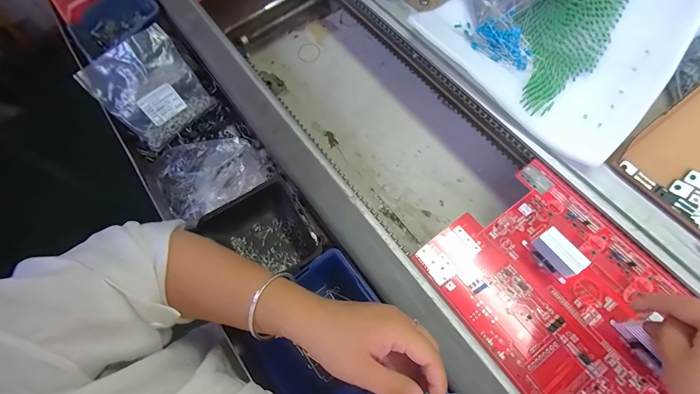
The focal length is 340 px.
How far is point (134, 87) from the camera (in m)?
0.459
